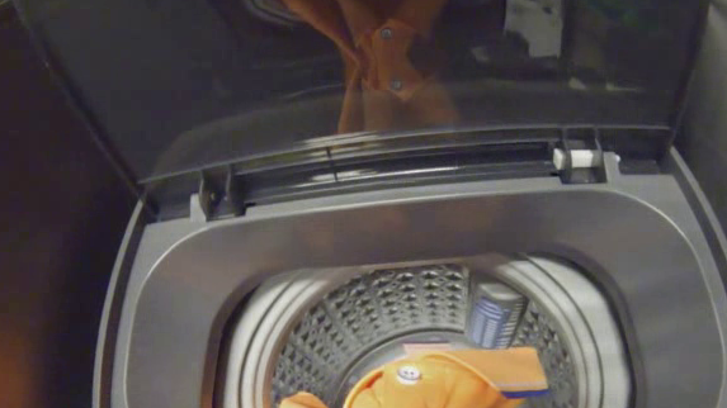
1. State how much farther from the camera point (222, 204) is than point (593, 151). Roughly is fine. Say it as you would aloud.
Four centimetres.
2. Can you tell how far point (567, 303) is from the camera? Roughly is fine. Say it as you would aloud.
Twenty-three centimetres.
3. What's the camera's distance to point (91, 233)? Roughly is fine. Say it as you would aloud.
Twenty-seven centimetres.
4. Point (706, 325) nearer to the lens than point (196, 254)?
Yes.
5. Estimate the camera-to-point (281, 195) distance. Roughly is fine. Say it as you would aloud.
Twenty-five centimetres.
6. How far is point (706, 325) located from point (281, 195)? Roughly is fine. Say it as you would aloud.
Twenty-six centimetres.
